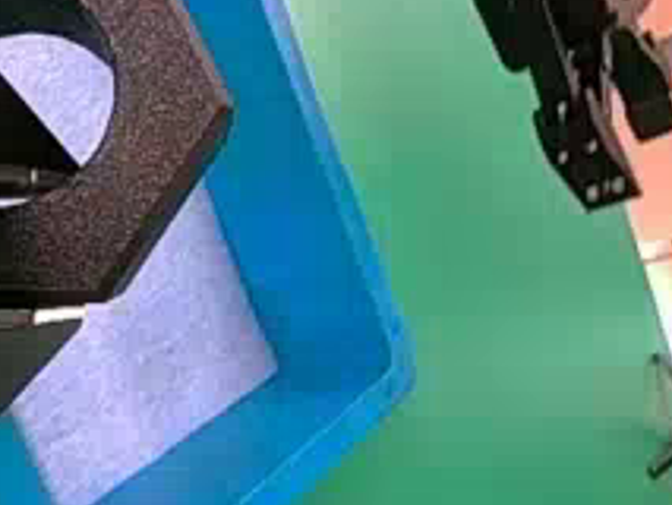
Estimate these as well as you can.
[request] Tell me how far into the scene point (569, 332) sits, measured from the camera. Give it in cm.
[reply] Estimated at 80.2 cm.
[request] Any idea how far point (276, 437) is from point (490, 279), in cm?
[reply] They're about 39.4 cm apart.
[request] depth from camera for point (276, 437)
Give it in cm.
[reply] About 35.8 cm from the camera.
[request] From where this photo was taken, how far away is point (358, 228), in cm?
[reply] Estimated at 39.0 cm.
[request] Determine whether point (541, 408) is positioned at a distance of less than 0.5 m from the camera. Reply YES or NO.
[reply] NO
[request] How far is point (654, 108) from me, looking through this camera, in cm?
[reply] I'd estimate 36.9 cm.
